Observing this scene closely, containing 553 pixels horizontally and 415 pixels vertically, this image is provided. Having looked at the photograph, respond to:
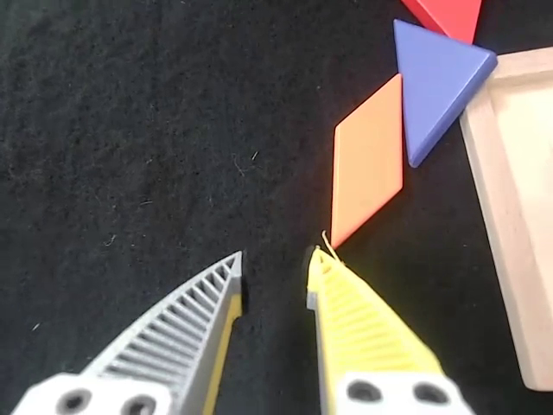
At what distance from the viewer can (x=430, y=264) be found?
0.461 feet

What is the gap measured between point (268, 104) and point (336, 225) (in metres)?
0.060

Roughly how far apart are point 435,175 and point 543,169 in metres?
0.039

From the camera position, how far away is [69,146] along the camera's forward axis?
17.4 centimetres

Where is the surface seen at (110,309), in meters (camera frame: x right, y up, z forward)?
(-0.064, -0.039, 0.152)

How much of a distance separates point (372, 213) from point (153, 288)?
0.289 feet

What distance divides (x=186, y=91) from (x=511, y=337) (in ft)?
0.518

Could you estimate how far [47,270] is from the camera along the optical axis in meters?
0.160

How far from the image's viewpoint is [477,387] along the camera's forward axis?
12.8 centimetres

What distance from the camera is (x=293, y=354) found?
0.454 ft

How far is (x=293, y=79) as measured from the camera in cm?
16.7

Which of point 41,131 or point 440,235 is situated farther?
point 41,131

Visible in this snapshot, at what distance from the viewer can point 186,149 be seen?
0.165 meters

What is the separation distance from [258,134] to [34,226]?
102 mm

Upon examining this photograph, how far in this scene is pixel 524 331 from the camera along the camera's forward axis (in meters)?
0.129

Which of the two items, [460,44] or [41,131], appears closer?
[460,44]

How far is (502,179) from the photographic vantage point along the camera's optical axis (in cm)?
14.3

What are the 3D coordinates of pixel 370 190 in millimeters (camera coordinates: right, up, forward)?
(35, 6, 143)

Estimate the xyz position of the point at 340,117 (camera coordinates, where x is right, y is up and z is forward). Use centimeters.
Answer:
(2.7, 3.7, 16.0)

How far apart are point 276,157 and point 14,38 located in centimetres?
15.0

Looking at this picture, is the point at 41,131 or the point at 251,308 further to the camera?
the point at 41,131
